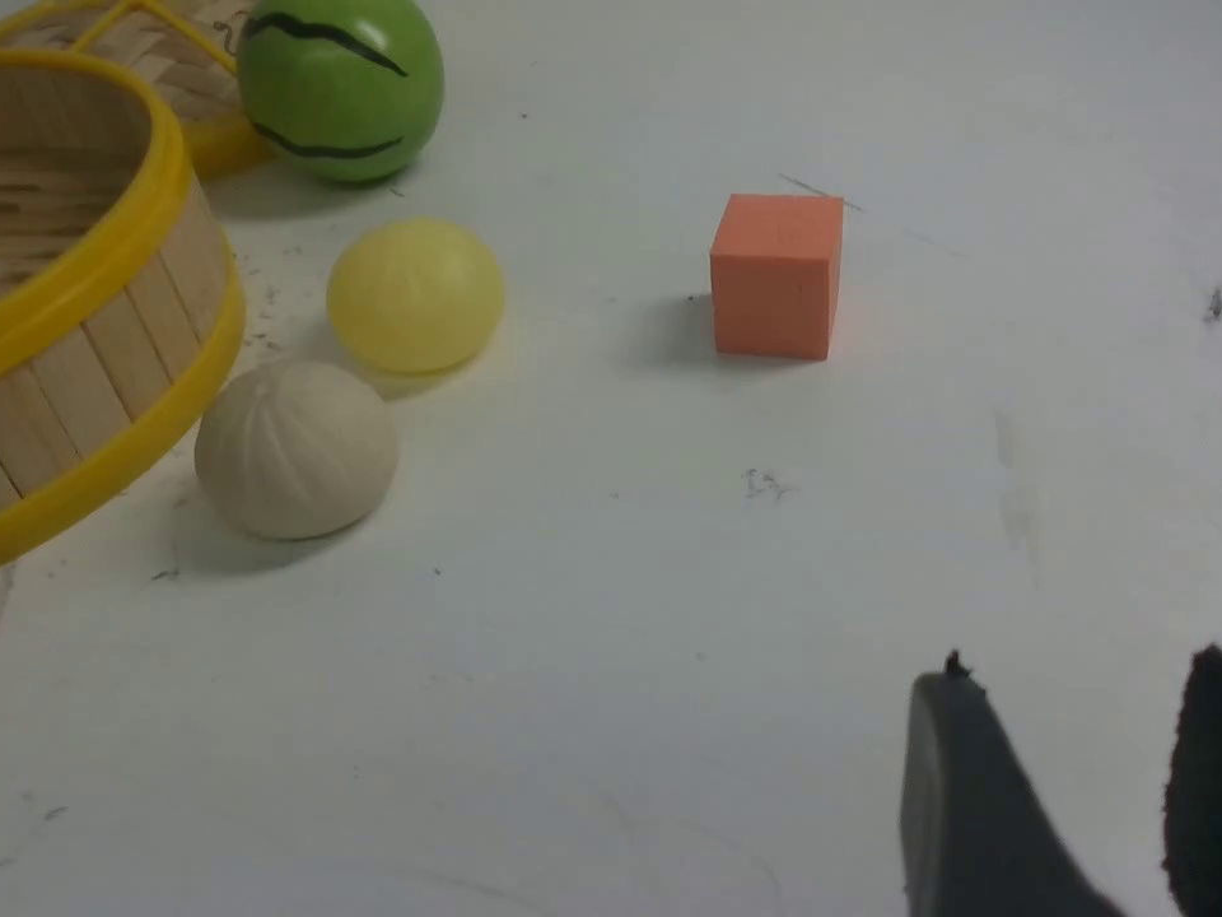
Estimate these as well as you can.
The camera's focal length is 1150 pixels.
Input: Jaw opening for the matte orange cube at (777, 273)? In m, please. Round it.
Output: 0.04 m
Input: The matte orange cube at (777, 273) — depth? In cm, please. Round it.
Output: 33 cm
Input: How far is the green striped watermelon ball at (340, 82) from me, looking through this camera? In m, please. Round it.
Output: 0.41 m
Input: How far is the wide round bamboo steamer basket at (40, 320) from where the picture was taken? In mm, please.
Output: 297 mm
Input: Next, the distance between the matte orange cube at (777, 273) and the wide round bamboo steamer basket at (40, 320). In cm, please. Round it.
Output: 20 cm
